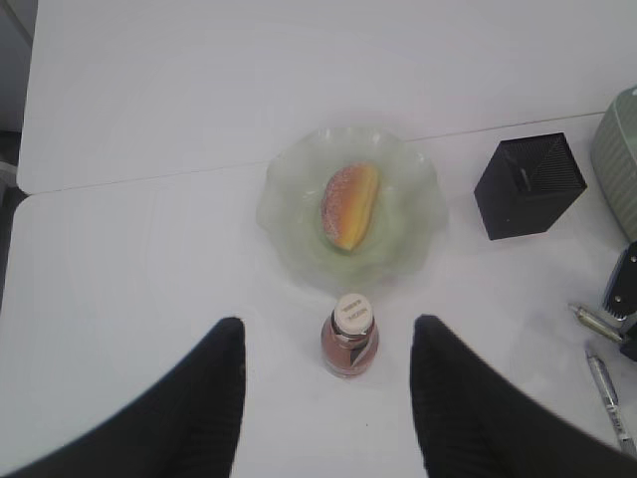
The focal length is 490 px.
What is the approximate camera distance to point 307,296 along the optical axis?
0.573m

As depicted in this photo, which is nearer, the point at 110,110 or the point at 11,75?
the point at 110,110

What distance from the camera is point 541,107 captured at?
689 mm

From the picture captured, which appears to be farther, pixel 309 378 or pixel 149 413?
pixel 309 378

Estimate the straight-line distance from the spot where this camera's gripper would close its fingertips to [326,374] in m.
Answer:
0.434

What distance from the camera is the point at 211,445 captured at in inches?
3.53

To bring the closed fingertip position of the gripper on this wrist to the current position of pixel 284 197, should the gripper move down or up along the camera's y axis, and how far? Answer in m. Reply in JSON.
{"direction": "up", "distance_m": 0.062}

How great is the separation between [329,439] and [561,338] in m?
0.276

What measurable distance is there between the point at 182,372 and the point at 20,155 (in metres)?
0.708

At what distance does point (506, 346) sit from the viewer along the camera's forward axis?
542mm

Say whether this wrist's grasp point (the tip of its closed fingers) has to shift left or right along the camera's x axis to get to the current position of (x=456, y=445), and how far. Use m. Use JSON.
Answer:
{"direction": "right", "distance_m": 0.022}

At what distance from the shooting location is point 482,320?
0.555 m

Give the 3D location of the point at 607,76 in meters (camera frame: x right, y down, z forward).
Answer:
(0.414, -0.211, 0.711)

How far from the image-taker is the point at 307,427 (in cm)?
51.0

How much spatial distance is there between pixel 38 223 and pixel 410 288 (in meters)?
0.472

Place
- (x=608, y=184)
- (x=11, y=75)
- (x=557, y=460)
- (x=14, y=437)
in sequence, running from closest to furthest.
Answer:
(x=557, y=460) → (x=14, y=437) → (x=608, y=184) → (x=11, y=75)

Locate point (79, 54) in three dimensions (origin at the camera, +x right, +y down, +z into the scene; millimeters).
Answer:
(-368, -258, 756)

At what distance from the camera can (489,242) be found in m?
0.599

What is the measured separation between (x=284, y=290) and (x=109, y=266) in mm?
215

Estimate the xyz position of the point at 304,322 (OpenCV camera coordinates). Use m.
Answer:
(-0.018, 0.113, 0.559)

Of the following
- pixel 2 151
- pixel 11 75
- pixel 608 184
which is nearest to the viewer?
pixel 608 184

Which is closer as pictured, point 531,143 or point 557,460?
point 557,460

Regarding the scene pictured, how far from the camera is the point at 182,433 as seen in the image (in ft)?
0.237

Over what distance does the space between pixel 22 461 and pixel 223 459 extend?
0.531 metres

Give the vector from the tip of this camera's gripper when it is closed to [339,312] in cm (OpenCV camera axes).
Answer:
(1.4, 4.1, 27.7)

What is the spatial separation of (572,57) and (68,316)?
766 mm

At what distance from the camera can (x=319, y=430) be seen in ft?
1.668
